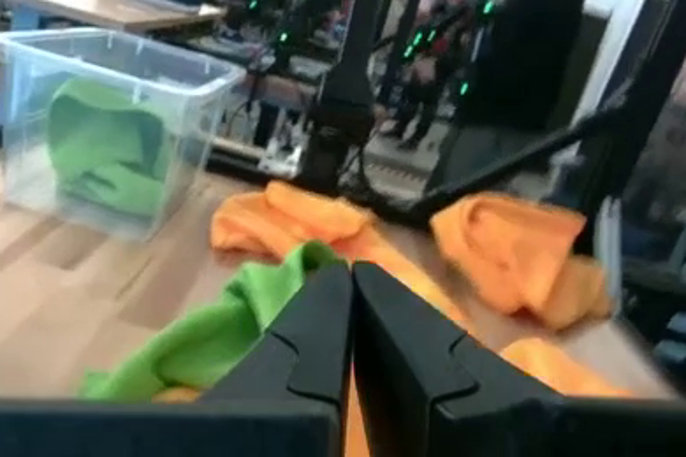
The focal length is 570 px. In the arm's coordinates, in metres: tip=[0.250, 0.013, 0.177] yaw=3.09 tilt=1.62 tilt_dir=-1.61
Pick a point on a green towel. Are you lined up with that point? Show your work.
Green towel: pixel (109, 136)
Where the gripper would land if lowered vertically: below the image
Gap right in the image ≈ -0.159 m
Gap up in the image ≈ 0.385 m
Image right, in the arm's axes = (cos(yaw), sin(yaw)) = (cos(3.09), sin(3.09)) = (-0.999, 0.052)
Image up, in the arm's axes = (-sin(yaw), cos(yaw)) = (-0.052, -0.999)
Move = gap right × image right + gap up × image up = -0.159 × (-0.999, 0.052) + 0.385 × (-0.052, -0.999) = (0.139, -0.393) m
Target = tip + move = (0.250, 0.013) + (0.139, -0.393) = (0.389, -0.380) m
Distance to move = √(0.139² + (-0.393)²) = 0.417 m
Lined up (within 0.02 m)? 0.417 ≥ 0.02, so no
